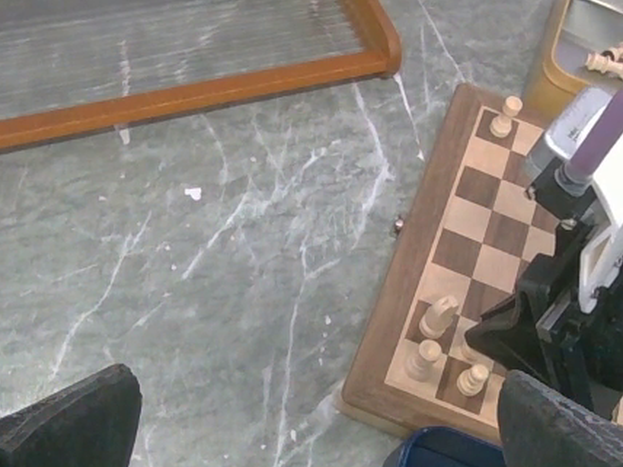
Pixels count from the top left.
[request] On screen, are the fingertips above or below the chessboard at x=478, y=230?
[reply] Below
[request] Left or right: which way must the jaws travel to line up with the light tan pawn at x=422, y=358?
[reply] Right
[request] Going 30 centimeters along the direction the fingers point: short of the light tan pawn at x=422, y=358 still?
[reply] No
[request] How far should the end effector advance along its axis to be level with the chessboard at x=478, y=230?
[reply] 0.246 meters
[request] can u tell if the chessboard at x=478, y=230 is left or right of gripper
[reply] Right
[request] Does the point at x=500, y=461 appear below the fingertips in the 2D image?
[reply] Yes
